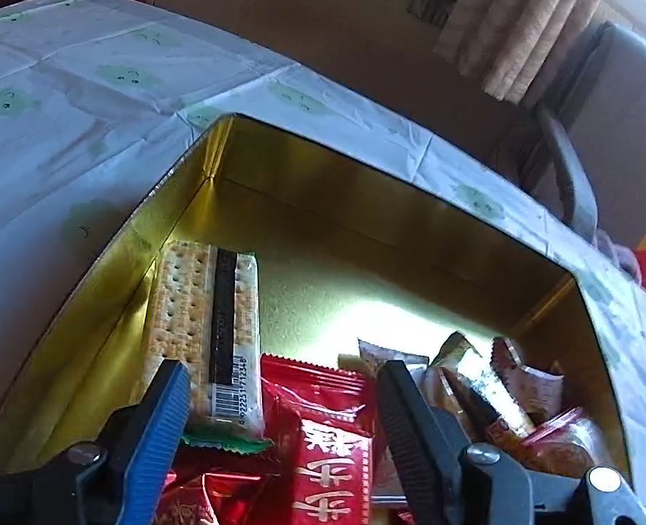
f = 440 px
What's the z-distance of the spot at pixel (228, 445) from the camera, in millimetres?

About 150 mm.

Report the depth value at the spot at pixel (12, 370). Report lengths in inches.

That's 6 in.

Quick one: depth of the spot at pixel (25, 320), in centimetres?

Approximately 17 cm.

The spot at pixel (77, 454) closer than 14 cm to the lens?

Yes.

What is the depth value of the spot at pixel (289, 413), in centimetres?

Close to 17 cm.

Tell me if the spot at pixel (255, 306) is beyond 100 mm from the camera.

Yes.

